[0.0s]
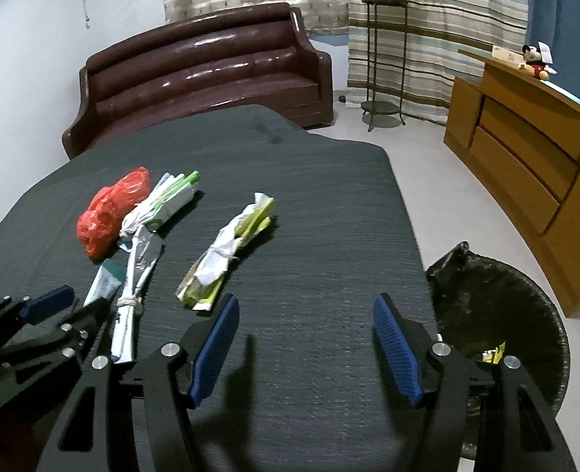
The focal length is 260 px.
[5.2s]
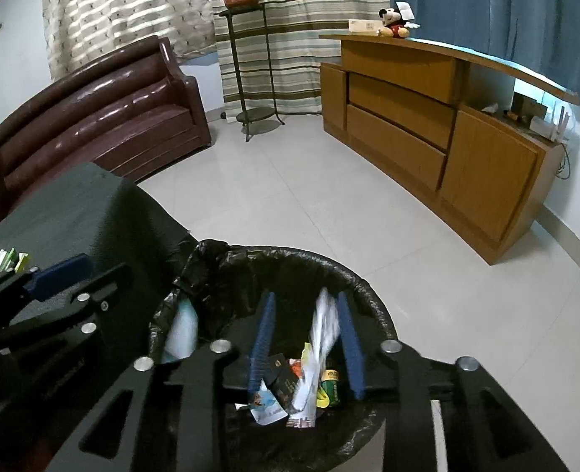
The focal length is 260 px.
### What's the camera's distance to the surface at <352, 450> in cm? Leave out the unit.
13.1

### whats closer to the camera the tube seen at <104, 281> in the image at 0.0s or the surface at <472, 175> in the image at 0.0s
tube seen at <104, 281> in the image at 0.0s

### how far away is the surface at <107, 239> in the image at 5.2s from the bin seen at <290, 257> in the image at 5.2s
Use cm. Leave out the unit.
18.2

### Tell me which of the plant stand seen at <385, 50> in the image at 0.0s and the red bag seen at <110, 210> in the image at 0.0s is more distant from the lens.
plant stand

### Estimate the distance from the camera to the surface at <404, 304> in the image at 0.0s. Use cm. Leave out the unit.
12.8

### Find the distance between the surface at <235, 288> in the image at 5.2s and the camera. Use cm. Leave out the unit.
27.7

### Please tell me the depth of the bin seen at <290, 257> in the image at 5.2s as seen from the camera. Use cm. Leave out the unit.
26.4

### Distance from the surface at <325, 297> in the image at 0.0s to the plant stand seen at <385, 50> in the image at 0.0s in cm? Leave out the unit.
190.3

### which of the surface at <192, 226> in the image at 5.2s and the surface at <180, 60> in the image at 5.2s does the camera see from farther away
surface at <180, 60> in the image at 5.2s

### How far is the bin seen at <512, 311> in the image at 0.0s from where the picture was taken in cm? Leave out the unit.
22.1

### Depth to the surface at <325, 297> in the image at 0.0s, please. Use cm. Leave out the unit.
13.9

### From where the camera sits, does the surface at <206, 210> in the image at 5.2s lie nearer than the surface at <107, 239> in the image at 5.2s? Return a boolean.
false

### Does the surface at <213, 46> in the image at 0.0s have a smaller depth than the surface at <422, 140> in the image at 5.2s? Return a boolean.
false

